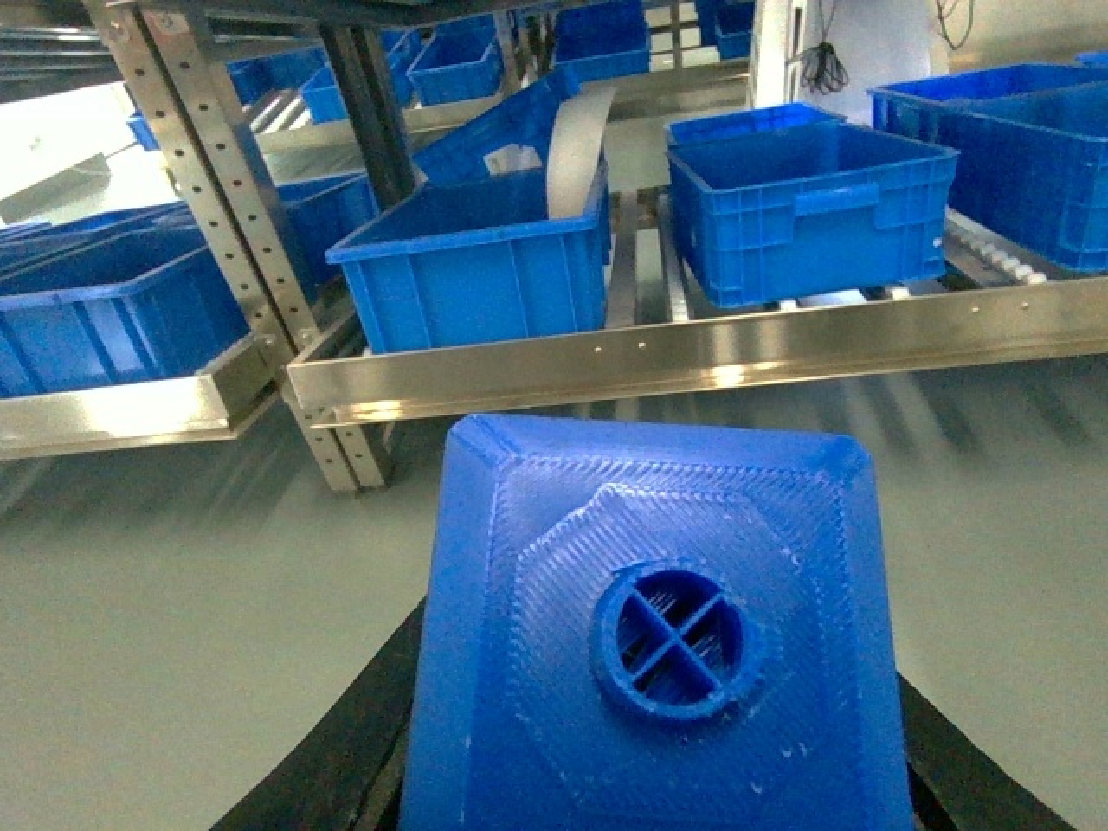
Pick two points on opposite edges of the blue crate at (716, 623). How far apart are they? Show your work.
True size ≈ 4.4 cm
Opposite edges: (425, 623), (888, 623)
Size in the image = 888 - 425 = 463 px
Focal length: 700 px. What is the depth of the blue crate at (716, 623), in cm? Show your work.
Distance from the camera = focal length * true size / size in the image = 700 * 4.4 / 463 = 6.7 cm
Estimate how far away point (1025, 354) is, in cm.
87.5
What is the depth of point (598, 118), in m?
1.186
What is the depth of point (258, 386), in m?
1.112
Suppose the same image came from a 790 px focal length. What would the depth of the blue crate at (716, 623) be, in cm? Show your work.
Distance from the camera = focal length * true size / size in the image = 790 * 4.4 / 463 = 7.5 cm
